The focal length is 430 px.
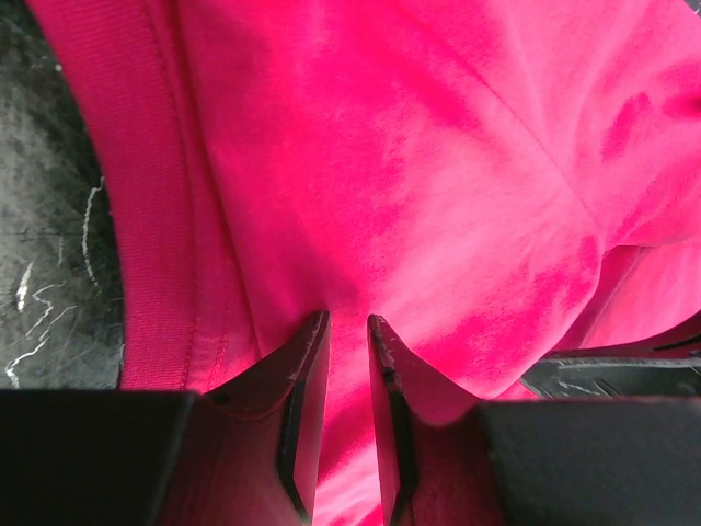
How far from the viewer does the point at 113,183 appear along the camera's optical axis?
0.331 ft

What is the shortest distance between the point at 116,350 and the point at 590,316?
9.86 inches

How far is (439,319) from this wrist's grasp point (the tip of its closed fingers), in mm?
50

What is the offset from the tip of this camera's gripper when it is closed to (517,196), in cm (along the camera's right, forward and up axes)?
(6.6, 1.6, 4.7)

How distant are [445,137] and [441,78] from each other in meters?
0.018

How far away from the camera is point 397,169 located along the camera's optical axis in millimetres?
131

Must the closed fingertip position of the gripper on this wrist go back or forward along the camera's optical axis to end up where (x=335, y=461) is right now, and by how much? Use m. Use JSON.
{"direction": "forward", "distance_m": 0.032}

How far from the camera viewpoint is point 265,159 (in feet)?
0.364

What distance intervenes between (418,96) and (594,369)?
6.35 inches

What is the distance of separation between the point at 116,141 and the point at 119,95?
0.034 feet

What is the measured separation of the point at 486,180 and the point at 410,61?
55mm

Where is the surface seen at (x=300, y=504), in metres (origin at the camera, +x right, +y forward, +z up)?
(-0.010, 0.085, -0.048)

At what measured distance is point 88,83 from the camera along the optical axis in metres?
0.090

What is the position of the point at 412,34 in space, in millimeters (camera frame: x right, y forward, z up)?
(16, 112, 61)

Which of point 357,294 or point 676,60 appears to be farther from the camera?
point 676,60

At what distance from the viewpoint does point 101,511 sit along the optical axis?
0.096 feet

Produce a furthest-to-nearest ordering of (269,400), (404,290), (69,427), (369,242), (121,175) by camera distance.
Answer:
(404,290) → (369,242) → (121,175) → (269,400) → (69,427)

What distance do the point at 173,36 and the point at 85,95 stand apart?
2.3 centimetres

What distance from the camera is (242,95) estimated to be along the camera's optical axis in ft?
0.333

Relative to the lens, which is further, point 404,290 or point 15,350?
point 404,290

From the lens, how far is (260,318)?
136 mm

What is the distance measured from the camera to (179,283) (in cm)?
12.0

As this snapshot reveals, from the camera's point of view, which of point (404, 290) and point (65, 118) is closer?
point (65, 118)

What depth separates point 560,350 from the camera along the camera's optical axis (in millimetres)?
237

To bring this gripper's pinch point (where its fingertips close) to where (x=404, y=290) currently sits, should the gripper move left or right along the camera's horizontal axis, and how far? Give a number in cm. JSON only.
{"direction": "right", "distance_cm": 2.1}

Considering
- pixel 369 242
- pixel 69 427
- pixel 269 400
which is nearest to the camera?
pixel 69 427

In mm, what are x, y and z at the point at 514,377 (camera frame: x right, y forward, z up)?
(80, 210, -55)
